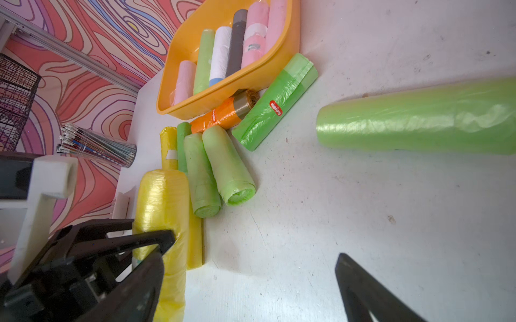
Prompt: Hey, is the hand aimed at the green roll @ [298, 75] to within about 1.7 inches?
Response: No.

Prompt: Hey, is the hand aimed at the white roll @ [223, 35] to within about 2 inches?
Response: No.

Prompt: what correction lines the end effector up with the pink roll @ [183, 92]? horizontal and vertical
Response: Left 6.4 inches, up 1.2 inches.

Prompt: How much space is there between your fingertips and the yellow roll @ [169, 133]?
Response: About 16.0 inches.

